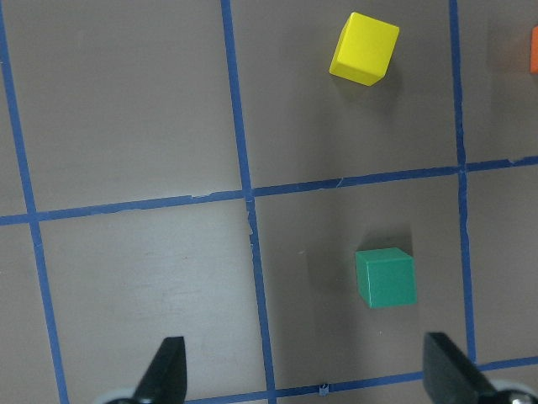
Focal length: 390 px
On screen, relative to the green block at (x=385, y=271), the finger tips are lower.
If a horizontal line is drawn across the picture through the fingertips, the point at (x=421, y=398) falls below it.
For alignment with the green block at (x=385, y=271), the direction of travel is right.
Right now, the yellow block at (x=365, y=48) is 12 inches from the gripper tips.
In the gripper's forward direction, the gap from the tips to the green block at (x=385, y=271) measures 9 inches.
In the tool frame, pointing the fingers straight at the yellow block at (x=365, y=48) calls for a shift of 3 inches right and 7 inches up.
